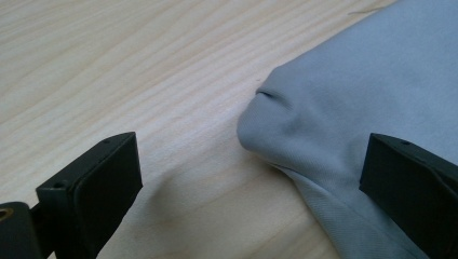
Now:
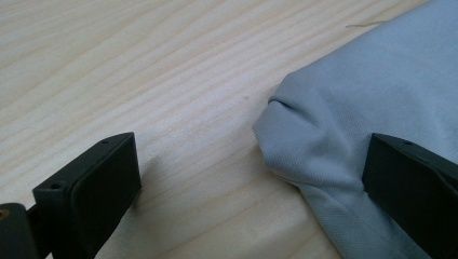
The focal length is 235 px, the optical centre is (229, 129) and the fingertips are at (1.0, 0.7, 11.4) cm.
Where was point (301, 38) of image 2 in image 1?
[307, 26]
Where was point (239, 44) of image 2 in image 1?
[247, 35]
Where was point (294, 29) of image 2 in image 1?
[300, 18]
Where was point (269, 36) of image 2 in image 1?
[276, 26]
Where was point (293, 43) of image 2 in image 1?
[299, 31]
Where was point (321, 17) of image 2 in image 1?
[325, 6]
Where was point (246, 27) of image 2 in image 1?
[255, 19]
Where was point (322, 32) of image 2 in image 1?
[326, 20]
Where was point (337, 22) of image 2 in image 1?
[340, 10]
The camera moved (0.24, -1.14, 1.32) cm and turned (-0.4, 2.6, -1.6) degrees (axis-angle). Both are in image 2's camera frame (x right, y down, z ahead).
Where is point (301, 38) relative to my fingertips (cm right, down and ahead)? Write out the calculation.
In image 1: (307, 26)
Lens distortion: small
Corrected for the turn = (307, 26) rotated by (0.4, -2.6, 1.6) degrees = (298, 28)
Disparity in y = 28 - 38 = -10 px
Pixels from centre = 28 - 129 = -101 px
Depth = (focal length · move down - pixels from centre · move ahead) / disparity = (235 · (-1.14) - (-101) · 1.32) / (-10) = (-267.9 - (-133.32)) / (-10) = -134.58 / (-10) = 13.5 cm
Right of the camera = (x - centre x) · depth / focal length = (301 - 229) · 13.5 / 235 = 4.1 cm
Down from the camera = (y - centre y) · depth / focal length = (38 - 129) · 13.5 / 235 = -5.2 cm
From the fingertips = (right, down, depth) - fingertips = (4.1, -5.2, 13.5) - (1.0, 0.7, 11.4) = (3.1, -5.9, 2.1) cm
Between the fingers? no
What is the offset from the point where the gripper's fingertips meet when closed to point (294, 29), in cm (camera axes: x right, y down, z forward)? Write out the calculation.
In image 1: (300, 18)
Lens distortion: small
Corrected for the turn = (300, 18) rotated by (0.4, -2.6, 1.6) degrees = (292, 19)
Disparity in y = 19 - 29 = -10 px
Pixels from centre = 19 - 129 = -110 px
Depth = (focal length · move down - pixels from centre · move ahead) / disparity = (235 · (-1.14) - (-110) · 1.32) / (-10) = (-267.9 - (-145.2)) / (-10) = -122.7 / (-10) = 12.3 cm
Right of the camera = (x - centre x) · depth / focal length = (294 - 229) · 12.3 / 235 = 3.4 cm
Down from the camera = (y - centre y) · depth / focal length = (29 - 129) · 12.3 / 235 = -5.2 cm
From the fingertips = (right, down, depth) - fingertips = (3.4, -5.2, 12.3) - (1.0, 0.7, 11.4) = (2.4, -5.9, 0.9) cm
Between the fingers? no
